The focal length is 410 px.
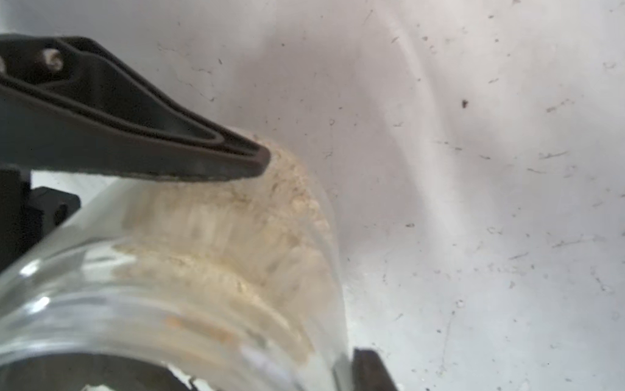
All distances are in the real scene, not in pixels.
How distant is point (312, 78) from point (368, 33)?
3.0 centimetres

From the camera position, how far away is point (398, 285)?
180 millimetres

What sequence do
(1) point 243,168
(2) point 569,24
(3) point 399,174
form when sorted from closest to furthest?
(1) point 243,168 < (2) point 569,24 < (3) point 399,174

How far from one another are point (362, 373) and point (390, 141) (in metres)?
0.101

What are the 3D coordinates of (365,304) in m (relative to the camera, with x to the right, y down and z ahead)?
(0.023, 0.043, 0.188)

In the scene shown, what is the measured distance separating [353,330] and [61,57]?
15.1 cm

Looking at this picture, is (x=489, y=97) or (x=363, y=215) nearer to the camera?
(x=489, y=97)

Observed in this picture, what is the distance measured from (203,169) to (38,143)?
0.037 metres

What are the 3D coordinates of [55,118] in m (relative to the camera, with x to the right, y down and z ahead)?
(-0.055, -0.016, 0.085)

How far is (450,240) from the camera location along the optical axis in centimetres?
16.9

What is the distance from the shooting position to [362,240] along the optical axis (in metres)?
0.182

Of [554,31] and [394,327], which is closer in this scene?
[554,31]

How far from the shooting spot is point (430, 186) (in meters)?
0.167

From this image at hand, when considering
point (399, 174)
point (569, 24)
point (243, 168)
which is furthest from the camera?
point (399, 174)

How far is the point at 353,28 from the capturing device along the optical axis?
0.164 metres

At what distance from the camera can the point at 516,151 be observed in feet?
0.504

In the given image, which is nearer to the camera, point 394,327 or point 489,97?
point 489,97

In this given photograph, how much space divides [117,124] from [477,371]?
0.161m

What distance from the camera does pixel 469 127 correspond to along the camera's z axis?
157 millimetres

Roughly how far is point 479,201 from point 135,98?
0.127 meters

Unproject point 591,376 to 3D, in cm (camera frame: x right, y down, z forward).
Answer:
(10.2, 6.1, 16.2)

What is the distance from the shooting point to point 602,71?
139 millimetres

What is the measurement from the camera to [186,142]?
0.345ft
